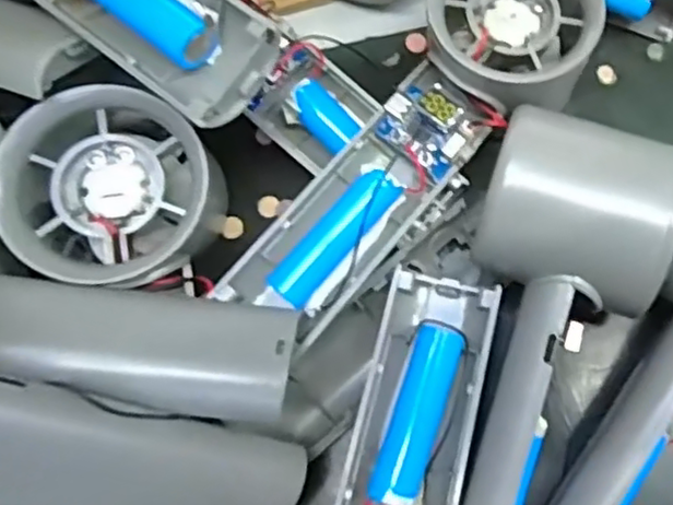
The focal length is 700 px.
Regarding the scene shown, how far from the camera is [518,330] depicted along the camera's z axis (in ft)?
0.698

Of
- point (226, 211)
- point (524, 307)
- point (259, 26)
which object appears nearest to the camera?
point (259, 26)

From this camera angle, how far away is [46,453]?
19.5 centimetres

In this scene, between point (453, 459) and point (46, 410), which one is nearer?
point (46, 410)

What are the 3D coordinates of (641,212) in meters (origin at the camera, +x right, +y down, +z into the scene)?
(0.088, -0.011, 0.189)

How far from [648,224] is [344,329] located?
0.112 metres

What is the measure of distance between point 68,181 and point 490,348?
0.136 metres

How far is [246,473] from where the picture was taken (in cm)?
22.0

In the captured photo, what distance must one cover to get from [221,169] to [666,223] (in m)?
0.160

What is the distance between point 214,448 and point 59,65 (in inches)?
4.64

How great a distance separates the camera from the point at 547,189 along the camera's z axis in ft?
0.642

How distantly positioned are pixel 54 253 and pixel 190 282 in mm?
39

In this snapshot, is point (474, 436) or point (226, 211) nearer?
point (474, 436)

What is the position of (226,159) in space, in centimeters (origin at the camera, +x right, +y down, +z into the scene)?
(-3.9, -3.6, 27.1)

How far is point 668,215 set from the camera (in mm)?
187

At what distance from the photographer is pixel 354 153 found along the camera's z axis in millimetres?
234

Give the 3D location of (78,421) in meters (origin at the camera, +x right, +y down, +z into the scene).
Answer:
(-0.062, 0.040, 0.198)

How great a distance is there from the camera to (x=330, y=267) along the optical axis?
0.749ft

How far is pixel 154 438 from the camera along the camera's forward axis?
208mm

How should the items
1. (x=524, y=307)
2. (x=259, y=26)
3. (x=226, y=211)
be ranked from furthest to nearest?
(x=226, y=211)
(x=524, y=307)
(x=259, y=26)

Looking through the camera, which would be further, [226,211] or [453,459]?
[226,211]

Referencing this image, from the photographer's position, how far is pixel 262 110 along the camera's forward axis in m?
0.252

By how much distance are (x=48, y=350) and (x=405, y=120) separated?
12.0cm
